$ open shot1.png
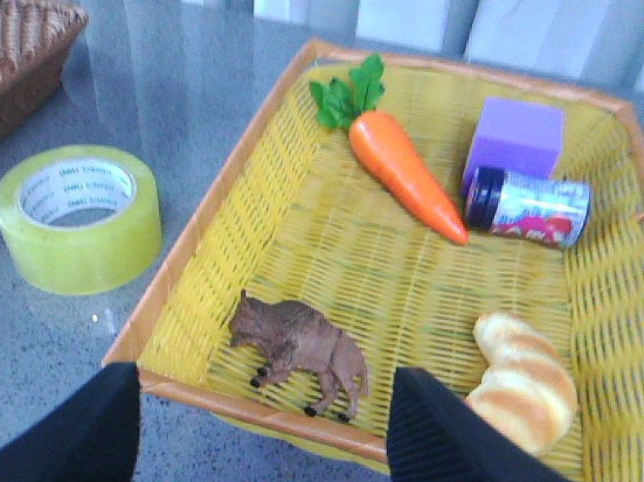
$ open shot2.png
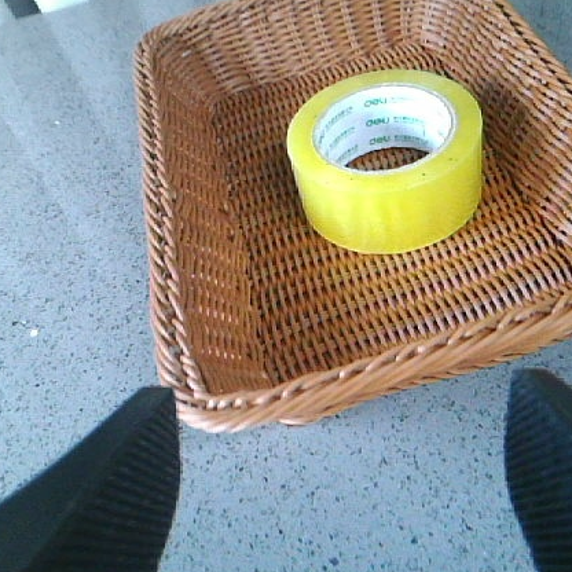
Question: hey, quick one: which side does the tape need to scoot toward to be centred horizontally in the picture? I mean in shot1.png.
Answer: right

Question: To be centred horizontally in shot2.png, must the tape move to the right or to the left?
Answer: left

